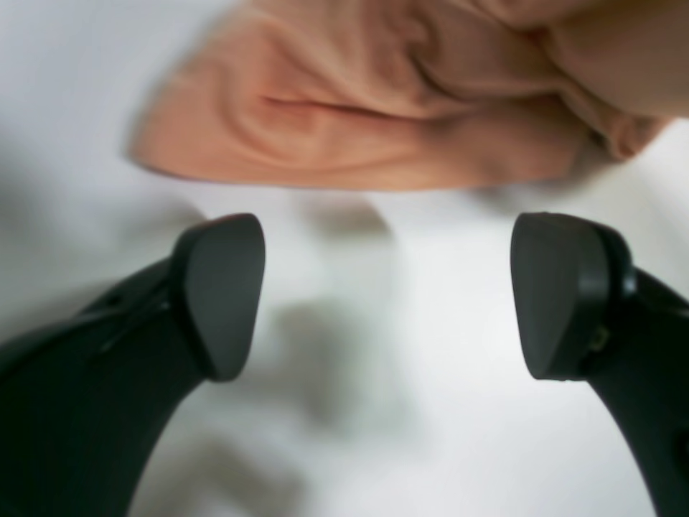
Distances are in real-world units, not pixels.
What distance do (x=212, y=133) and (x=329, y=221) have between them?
55mm

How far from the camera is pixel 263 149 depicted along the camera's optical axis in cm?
15.9

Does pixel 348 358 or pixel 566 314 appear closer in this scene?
pixel 566 314

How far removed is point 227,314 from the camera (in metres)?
0.089

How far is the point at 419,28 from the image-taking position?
173 millimetres

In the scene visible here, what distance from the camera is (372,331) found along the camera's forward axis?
0.147 meters

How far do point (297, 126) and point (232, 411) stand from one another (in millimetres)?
109

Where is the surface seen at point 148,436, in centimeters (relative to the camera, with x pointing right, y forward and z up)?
(-3.5, 7.6, -3.3)

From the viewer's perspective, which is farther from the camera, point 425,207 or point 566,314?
point 425,207

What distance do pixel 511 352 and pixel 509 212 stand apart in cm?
6.5

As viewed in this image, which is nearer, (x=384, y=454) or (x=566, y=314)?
(x=566, y=314)

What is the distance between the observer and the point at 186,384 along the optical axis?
0.277 ft

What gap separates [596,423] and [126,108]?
0.224 m

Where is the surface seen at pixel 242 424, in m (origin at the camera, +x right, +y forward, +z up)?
(-0.032, 0.131, -0.054)

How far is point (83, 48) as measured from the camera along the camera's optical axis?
6.78 inches

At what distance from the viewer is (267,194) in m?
0.161

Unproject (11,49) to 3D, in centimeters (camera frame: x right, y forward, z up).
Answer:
(-12.7, 16.8, 8.1)

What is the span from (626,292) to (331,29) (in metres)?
0.164

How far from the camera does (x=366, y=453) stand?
0.430ft

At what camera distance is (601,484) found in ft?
0.439

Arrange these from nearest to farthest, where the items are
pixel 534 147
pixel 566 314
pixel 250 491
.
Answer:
pixel 566 314, pixel 250 491, pixel 534 147

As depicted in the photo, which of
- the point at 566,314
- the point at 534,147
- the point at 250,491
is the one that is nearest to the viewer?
the point at 566,314

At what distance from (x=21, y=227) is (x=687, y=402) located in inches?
7.38
